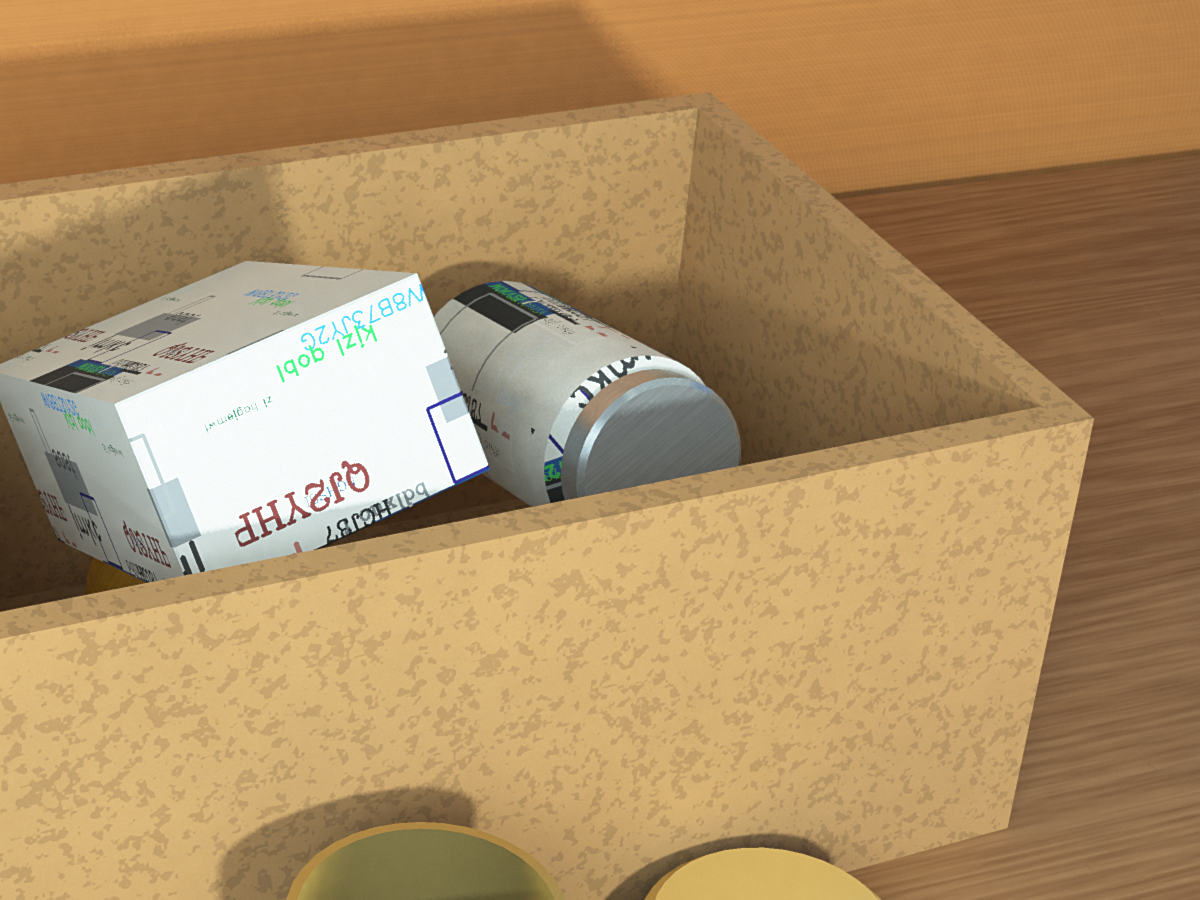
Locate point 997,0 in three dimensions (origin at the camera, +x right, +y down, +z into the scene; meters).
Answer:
(0.202, -0.228, 1.380)

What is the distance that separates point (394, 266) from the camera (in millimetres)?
1027

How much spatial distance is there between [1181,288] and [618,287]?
375 millimetres

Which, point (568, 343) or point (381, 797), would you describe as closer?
point (381, 797)

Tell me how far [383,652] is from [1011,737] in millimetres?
258

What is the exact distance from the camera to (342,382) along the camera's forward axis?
0.81 metres

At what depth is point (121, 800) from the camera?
0.77 m

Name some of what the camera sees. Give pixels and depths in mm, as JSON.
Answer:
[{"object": "jar", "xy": [576, 399], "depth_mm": 909}]

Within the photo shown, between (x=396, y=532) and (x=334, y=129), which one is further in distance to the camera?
(x=334, y=129)

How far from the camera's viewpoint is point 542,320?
961mm

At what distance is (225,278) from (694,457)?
0.578 ft

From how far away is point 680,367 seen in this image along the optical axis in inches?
36.46

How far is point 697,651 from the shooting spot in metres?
0.85

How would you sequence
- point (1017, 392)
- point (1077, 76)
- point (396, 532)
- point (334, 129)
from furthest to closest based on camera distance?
point (1077, 76)
point (334, 129)
point (396, 532)
point (1017, 392)

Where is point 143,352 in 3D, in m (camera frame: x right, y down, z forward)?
(-0.143, -0.031, 0.852)

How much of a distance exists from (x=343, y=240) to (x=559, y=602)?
250 millimetres

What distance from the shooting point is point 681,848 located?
2.922 feet

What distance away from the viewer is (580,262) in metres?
1.07
